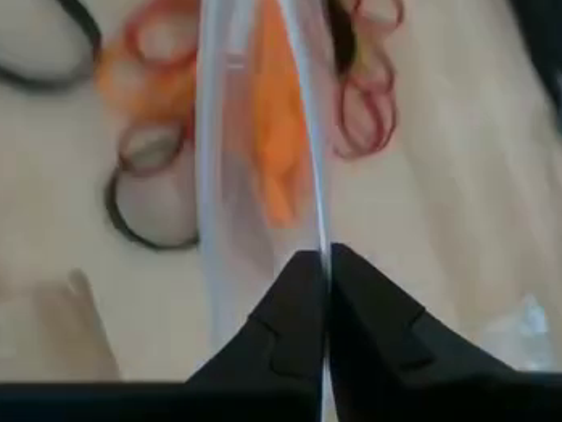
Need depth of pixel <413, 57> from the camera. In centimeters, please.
~30 cm.

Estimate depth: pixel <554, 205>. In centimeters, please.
~35 cm.

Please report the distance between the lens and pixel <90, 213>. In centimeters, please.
~21 cm.

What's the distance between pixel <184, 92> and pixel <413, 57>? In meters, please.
~0.15 m.

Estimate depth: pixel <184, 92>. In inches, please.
~9 in.

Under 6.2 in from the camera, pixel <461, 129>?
No.

